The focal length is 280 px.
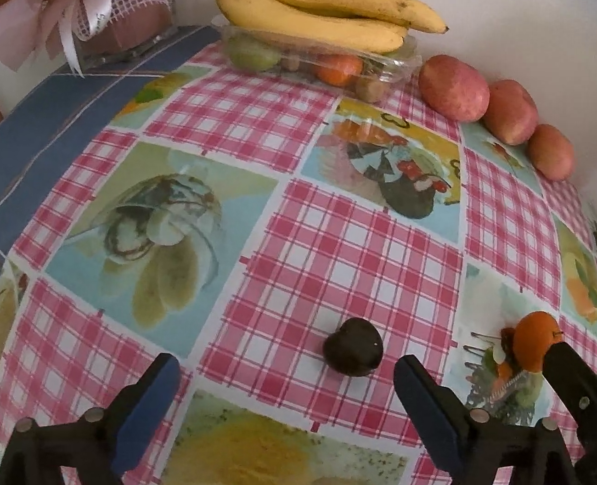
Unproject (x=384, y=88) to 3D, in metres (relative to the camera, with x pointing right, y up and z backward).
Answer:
(0.078, 0.142, -0.222)

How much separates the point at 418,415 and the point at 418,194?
0.148 meters

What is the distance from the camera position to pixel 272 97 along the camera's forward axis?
21.5 cm

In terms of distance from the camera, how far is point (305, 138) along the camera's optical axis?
19.2cm

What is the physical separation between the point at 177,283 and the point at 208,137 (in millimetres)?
109

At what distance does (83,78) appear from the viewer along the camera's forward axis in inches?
9.30

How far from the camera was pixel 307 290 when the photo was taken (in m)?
0.142

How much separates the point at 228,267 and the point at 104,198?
0.103 meters

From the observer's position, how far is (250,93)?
214mm

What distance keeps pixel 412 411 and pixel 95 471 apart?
96 mm

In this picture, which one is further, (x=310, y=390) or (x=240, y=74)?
(x=240, y=74)

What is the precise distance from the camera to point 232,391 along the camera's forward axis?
11.4 cm

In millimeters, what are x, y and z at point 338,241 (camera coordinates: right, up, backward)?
(22, 1, -158)

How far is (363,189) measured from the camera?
17.7 cm

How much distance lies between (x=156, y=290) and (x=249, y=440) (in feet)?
0.287

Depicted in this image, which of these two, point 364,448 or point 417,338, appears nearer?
point 364,448

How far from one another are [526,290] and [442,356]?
103 mm

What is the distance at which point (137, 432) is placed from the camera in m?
0.058

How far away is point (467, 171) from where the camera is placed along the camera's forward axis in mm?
206

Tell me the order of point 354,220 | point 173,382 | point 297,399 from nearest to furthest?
point 173,382, point 297,399, point 354,220

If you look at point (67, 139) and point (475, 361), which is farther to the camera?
point (67, 139)

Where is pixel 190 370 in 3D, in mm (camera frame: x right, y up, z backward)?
(-51, -59, -115)

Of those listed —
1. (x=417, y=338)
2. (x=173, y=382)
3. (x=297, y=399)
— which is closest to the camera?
(x=173, y=382)
